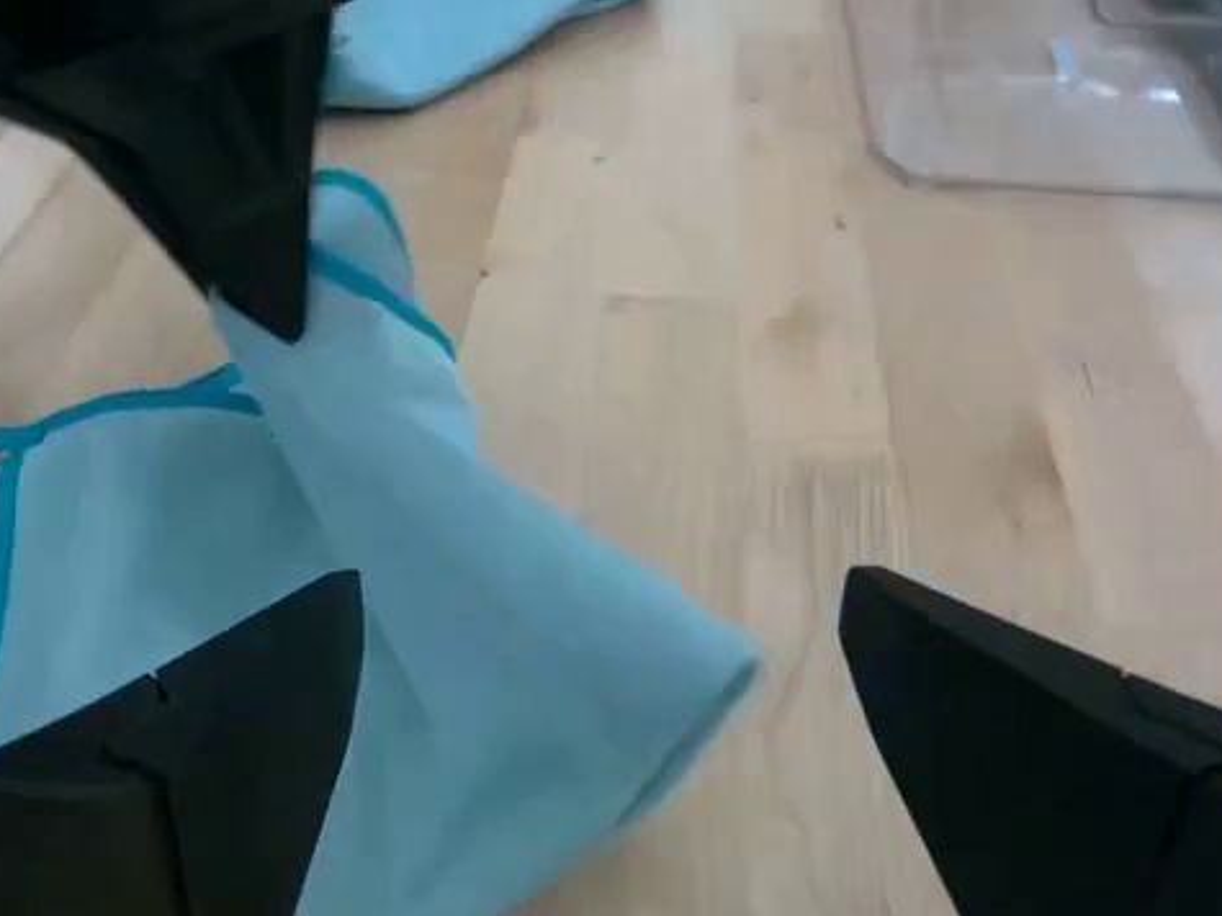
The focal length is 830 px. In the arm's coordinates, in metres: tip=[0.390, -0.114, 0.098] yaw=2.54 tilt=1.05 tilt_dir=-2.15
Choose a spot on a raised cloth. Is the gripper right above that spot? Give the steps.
Raised cloth: pixel (464, 585)
Going straight down, the gripper lands at: (580, 804)
Error right in the image: about -0.024 m
Error up in the image: about 0.037 m
Image right, in the arm's axes = (cos(yaw), sin(yaw)) = (cos(2.54), sin(2.54)) = (-0.824, 0.566)
Image up, in the arm's axes = (-sin(yaw), cos(yaw)) = (-0.566, -0.824)
Move = error right * image right + error up * image up = -0.024 * (-0.824, 0.566) + 0.037 * (-0.566, -0.824) = (-0.001, -0.044) m
New position = tip + move = (0.390, -0.114) + (-0.001, -0.044) = (0.389, -0.158) m
Length of the move = sqrt((-0.001)^2 + (-0.044)^2) = 0.044 m
Lined up (within 0.02 m)? 0.044 >= 0.02, so no
